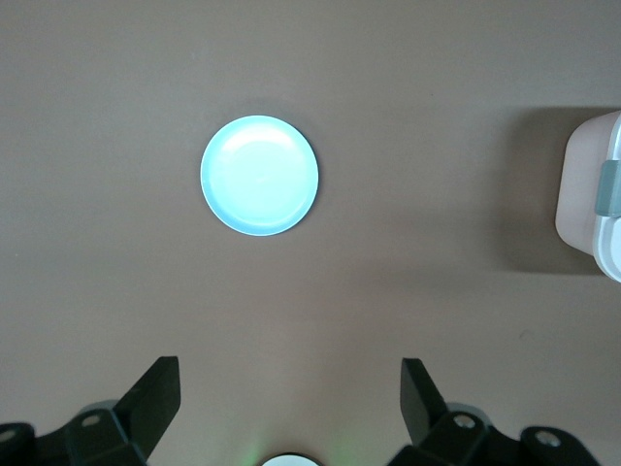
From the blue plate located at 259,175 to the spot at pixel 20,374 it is 23.3 inches.
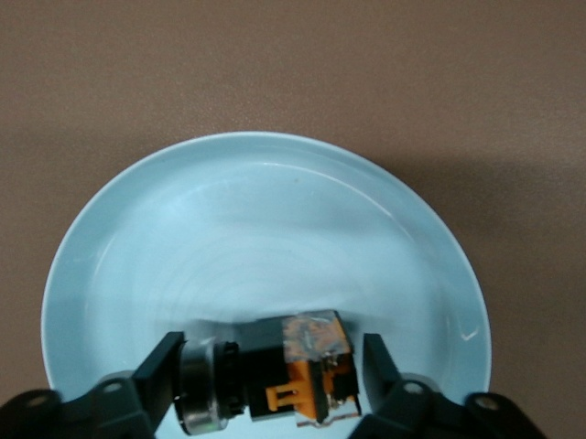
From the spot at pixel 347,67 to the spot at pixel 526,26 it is 2.7 inches.
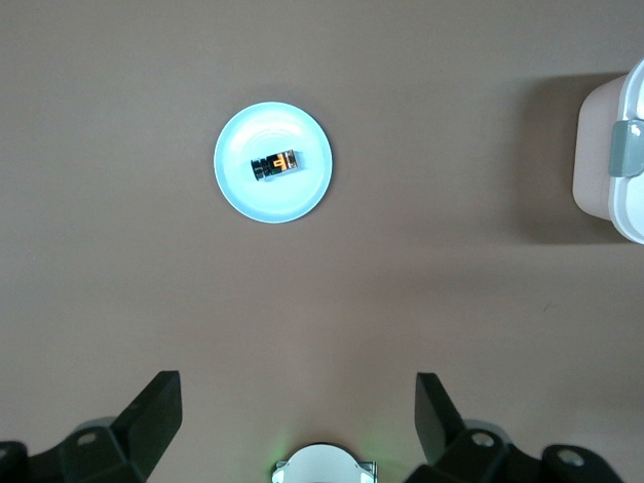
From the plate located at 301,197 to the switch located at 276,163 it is 2.8 inches.
